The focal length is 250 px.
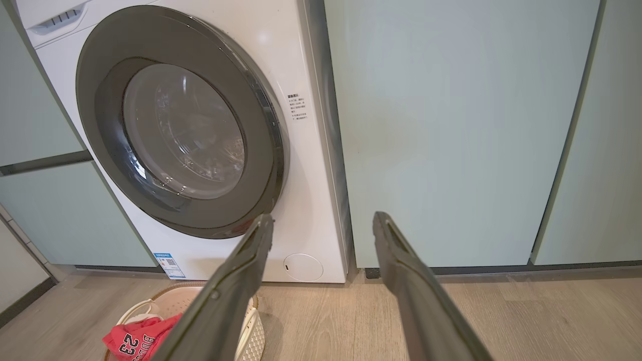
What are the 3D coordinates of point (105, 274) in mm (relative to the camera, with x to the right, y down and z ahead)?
(-840, 369, 929)

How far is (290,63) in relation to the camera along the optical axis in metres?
0.428

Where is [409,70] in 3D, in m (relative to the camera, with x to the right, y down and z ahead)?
(0.151, -0.185, 0.415)

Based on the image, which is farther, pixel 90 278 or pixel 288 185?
pixel 90 278

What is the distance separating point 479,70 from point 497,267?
477 mm

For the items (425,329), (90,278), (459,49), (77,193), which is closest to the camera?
(425,329)

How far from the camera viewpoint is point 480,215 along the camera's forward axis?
530 mm

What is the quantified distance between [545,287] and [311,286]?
61.6 cm

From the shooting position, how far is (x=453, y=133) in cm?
45.5

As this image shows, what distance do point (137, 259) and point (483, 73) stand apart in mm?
1055

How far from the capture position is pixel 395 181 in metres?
0.516

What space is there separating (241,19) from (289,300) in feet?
2.213

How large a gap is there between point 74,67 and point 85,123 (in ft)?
0.389

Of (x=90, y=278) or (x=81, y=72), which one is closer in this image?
(x=81, y=72)

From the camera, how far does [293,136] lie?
0.493 metres

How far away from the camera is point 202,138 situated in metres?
0.550

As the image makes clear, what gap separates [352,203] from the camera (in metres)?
0.554

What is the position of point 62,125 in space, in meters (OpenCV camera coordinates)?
(-0.638, -0.135, 0.580)

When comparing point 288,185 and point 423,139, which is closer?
point 423,139

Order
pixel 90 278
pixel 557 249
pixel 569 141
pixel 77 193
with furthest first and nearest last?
pixel 90 278
pixel 77 193
pixel 557 249
pixel 569 141

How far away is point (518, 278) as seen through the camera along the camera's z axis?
643 millimetres

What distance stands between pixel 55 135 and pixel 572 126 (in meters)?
1.142

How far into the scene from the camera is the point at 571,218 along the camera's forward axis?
19.85 inches
